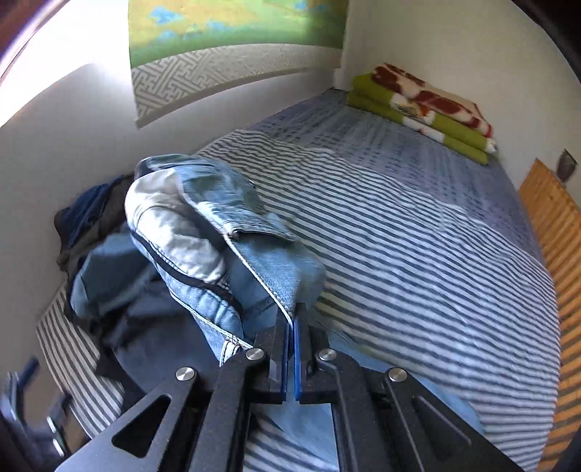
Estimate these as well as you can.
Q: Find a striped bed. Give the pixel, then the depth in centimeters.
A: 418,261, 41 centimeters
